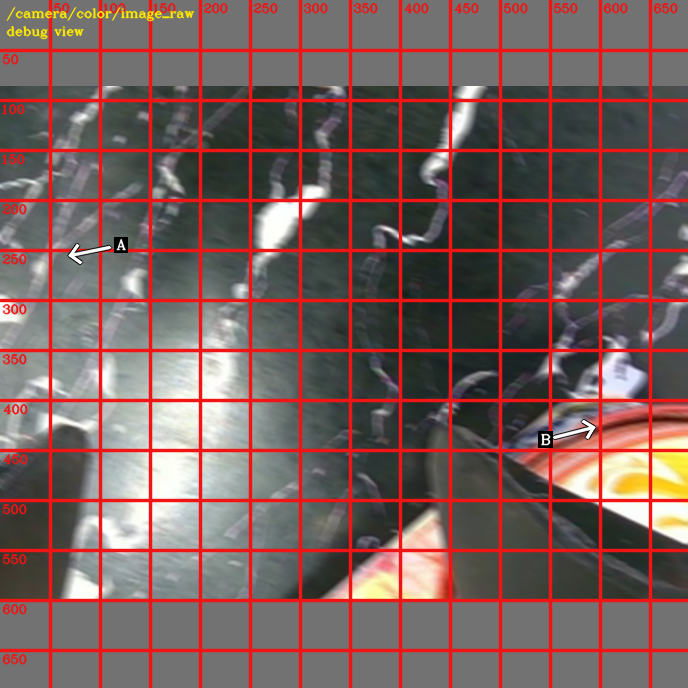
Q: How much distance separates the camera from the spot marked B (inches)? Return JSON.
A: {"estimate_in": 8}
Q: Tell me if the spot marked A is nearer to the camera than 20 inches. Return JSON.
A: {"estimate": true}
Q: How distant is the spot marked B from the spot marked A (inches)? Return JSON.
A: {"estimate_in": 7}
